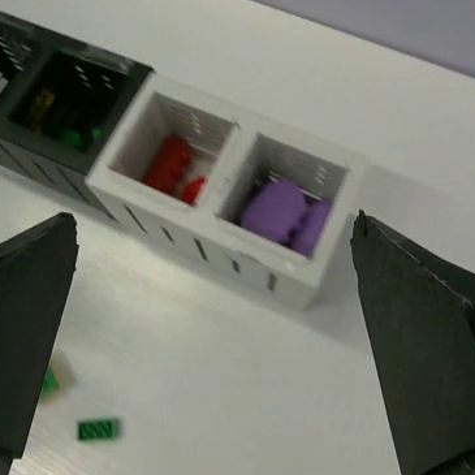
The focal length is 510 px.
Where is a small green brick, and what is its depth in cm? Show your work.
Position in the image: (96, 428)
Opposite edges: (78, 430), (119, 428)
Span in the image = sqrt((119 - 78)^2 + (430 - 428)^2) = 41 px
Actual span: about 3.5 cm
Distance from the camera = focal length * actual span / span in the image = 510 * 3.5 / 41 = 43.5 cm
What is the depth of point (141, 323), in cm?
46.8
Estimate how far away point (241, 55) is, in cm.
58.3
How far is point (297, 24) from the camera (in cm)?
59.7
